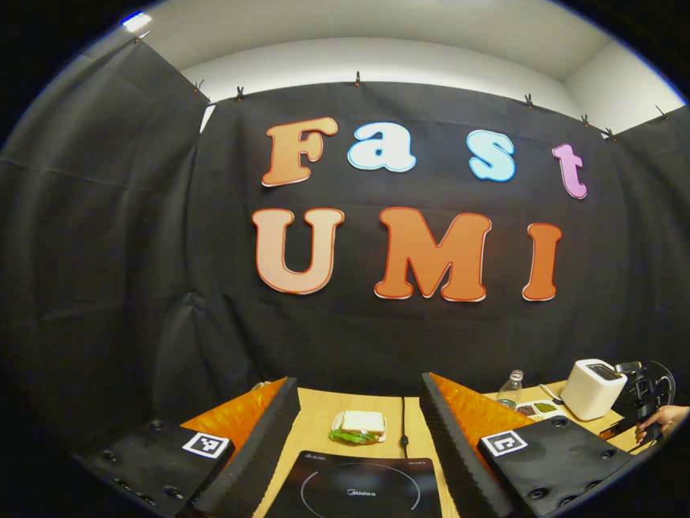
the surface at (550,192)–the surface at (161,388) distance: 58.7 inches.
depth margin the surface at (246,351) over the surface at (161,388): 11.4 inches.
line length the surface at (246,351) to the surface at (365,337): 18.2 inches.
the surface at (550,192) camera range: 25.2 inches.
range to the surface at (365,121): 29.7 inches.
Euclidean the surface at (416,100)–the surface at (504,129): 13.4 inches.
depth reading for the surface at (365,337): 29.3 inches.
